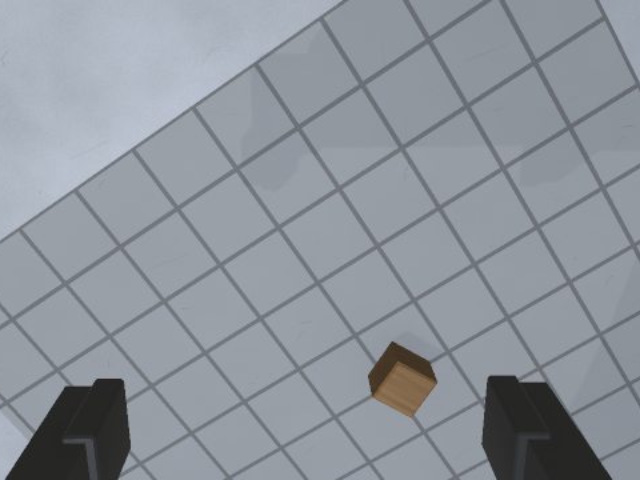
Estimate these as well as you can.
direct distance the cube at x=402, y=379–the spot at x=566, y=170: 4 inches
depth at the spot at x=566, y=170: 11 inches
the cube at x=402, y=379 camera range: 11 inches
